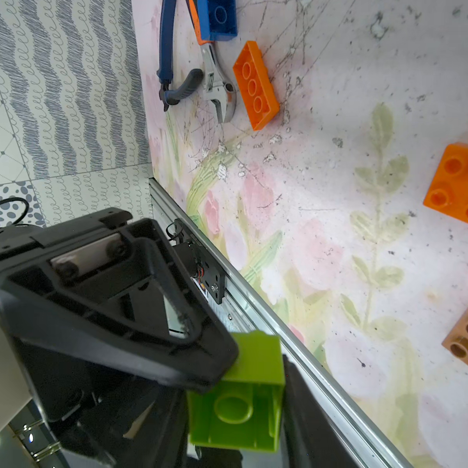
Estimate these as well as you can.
**fingers to the small green lego brick near column 236, row 404 how far
Use inches. Number only.**
0.3

